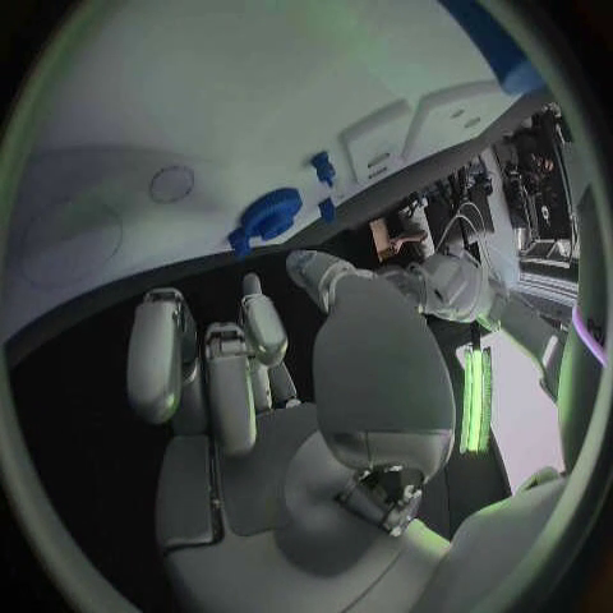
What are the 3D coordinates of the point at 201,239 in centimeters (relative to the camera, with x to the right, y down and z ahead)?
(-9.1, -4.9, 13.7)

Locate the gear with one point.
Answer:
[268,215]

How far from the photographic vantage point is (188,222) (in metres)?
0.103

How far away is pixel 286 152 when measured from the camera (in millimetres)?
93

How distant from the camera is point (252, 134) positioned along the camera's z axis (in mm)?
66

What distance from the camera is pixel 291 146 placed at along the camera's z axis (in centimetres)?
8.9

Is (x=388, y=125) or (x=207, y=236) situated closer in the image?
(x=388, y=125)

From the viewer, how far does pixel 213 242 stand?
15.9cm

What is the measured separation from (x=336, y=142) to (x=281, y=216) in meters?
0.069

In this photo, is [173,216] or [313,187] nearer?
[173,216]

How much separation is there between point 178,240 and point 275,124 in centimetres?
10.3

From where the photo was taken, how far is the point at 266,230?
0.149 meters

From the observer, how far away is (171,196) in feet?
0.231

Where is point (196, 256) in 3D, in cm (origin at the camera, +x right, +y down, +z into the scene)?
(-11.3, -4.4, 16.2)

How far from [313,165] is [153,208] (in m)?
0.113

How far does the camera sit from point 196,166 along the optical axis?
6.5 cm

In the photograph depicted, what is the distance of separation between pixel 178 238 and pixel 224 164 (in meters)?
0.068

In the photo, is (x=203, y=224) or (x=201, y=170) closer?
(x=201, y=170)
